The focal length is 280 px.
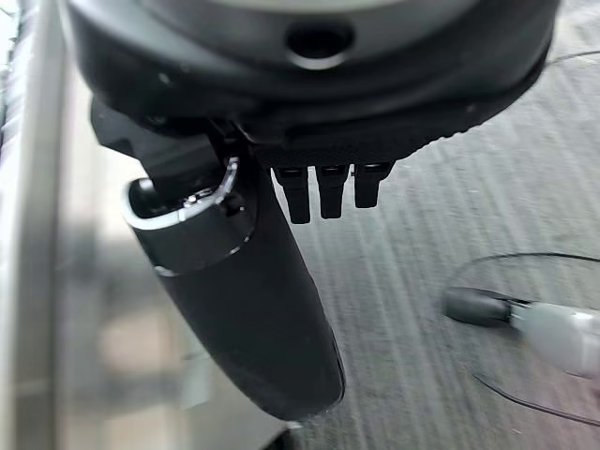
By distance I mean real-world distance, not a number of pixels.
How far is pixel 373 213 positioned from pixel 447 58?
0.654 m

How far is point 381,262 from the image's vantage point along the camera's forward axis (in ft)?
2.099

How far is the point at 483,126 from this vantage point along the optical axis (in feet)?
2.177

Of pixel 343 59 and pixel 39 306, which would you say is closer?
pixel 343 59

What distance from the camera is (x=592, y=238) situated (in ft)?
1.769

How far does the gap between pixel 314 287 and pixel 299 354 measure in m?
0.020

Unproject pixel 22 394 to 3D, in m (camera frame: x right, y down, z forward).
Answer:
(-0.131, 0.075, 0.132)

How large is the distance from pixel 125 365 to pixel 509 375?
0.625 m

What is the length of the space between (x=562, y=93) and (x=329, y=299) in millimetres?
710

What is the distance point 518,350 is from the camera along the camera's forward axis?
0.524m

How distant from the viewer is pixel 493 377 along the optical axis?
1.716ft

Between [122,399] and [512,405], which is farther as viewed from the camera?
[512,405]

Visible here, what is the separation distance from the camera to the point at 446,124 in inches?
2.20

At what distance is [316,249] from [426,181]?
1.001 ft

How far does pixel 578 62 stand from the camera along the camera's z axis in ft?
2.103

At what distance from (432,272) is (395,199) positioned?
188 millimetres

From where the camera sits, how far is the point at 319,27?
0.135 feet

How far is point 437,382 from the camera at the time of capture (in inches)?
21.48

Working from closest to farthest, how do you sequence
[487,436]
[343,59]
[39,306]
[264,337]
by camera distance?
[343,59], [264,337], [39,306], [487,436]

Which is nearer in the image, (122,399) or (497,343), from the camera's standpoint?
(122,399)

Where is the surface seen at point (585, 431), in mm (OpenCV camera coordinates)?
(484, 331, 462)

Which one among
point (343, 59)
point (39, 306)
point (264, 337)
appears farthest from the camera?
point (39, 306)

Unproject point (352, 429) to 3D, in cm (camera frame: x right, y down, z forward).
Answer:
(10.6, 38.3, 56.0)
